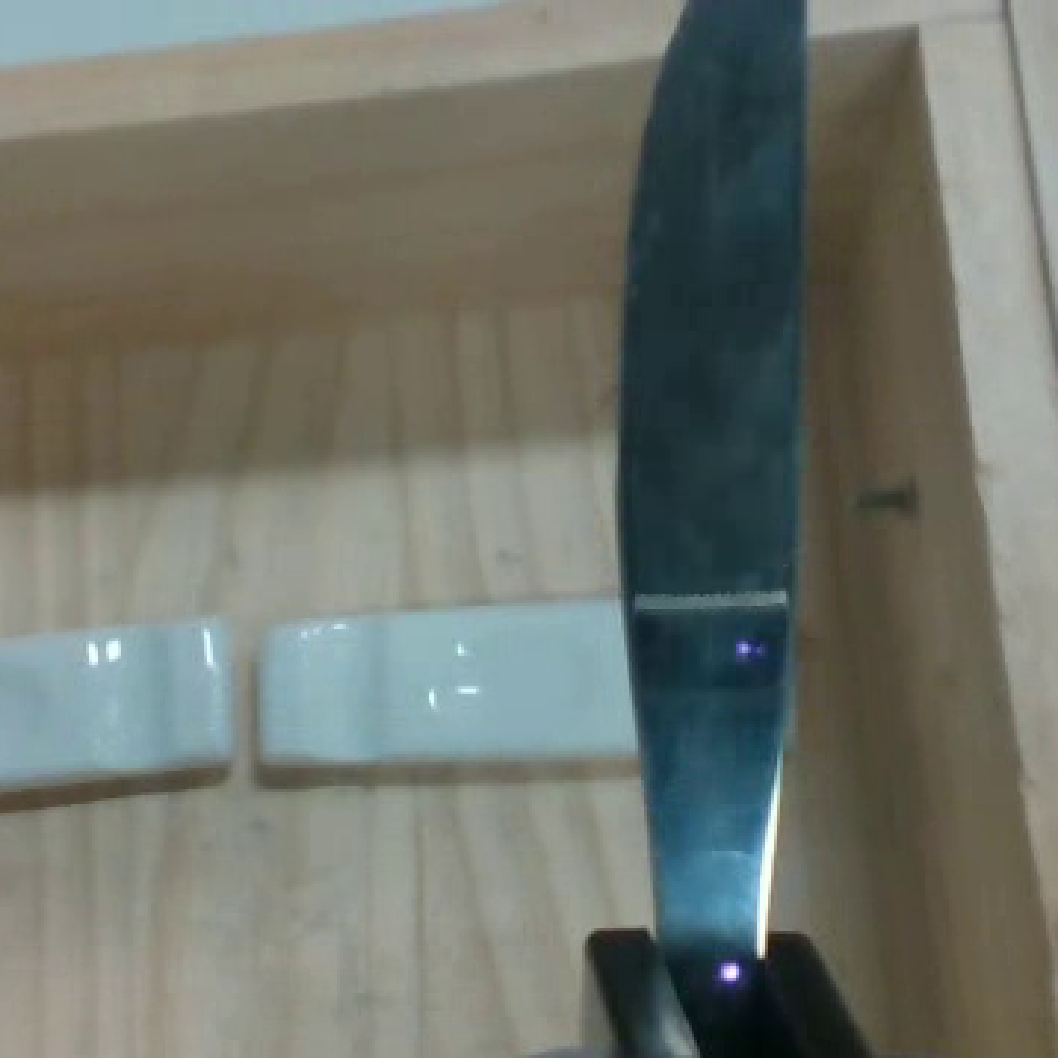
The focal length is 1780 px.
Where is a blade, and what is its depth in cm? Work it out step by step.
Pixel: (710, 447)
Edge pixels: (619, 538), (800, 541)
Size in pixels = √((800 - 619)² + (541 - 538)²) = 181 px
Physical size ≈ 1.7 cm
Depth = focal length · physical size / size in pixels = 1780 · 1.7 / 181 = 16.7 cm
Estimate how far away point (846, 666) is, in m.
0.379
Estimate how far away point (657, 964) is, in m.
0.173
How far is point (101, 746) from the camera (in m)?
0.386
